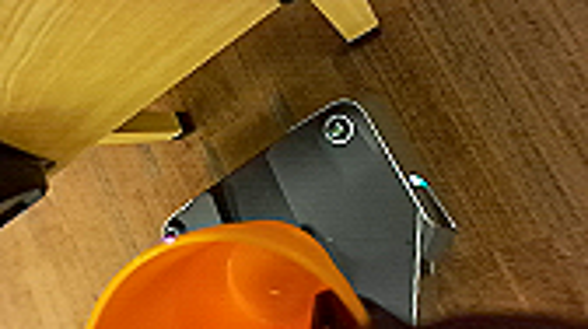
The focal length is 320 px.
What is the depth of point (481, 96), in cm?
71.5
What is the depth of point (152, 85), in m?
0.257
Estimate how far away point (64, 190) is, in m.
1.564
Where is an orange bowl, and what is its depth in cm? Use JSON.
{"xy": [229, 281], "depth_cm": 16.7}
